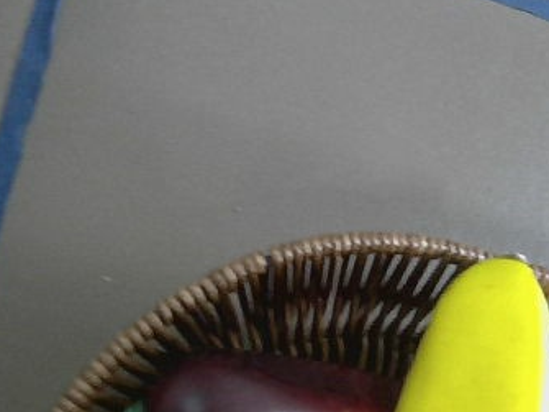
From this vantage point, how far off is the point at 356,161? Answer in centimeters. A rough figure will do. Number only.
28
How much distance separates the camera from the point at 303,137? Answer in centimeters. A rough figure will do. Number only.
28
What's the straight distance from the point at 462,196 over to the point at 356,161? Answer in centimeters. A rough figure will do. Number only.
4
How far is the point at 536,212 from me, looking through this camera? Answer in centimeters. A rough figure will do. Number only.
30
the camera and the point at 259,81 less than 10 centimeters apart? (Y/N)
N
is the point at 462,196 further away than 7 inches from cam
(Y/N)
Y
